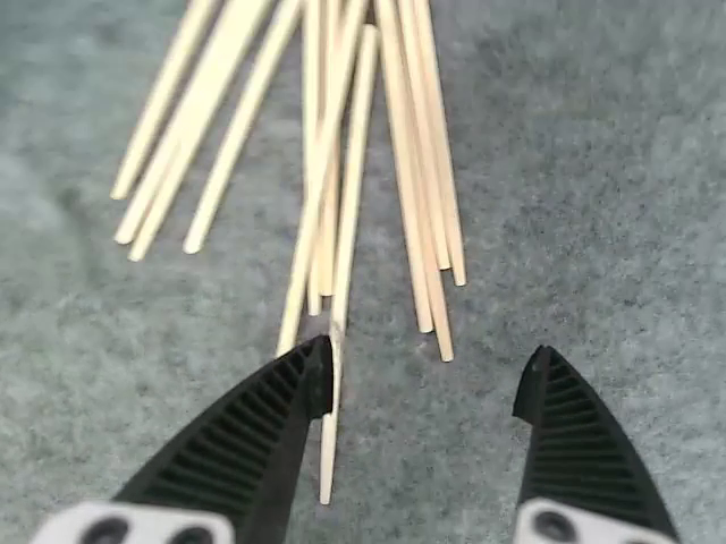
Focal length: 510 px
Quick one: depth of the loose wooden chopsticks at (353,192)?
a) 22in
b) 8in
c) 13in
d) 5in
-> b
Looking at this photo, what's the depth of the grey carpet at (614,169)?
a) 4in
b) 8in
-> b
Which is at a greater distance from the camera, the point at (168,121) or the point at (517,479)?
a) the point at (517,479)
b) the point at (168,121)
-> a
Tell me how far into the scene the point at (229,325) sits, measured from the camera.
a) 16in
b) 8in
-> b
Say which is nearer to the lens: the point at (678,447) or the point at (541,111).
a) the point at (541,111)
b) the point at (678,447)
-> a
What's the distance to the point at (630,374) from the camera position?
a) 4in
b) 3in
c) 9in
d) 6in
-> c
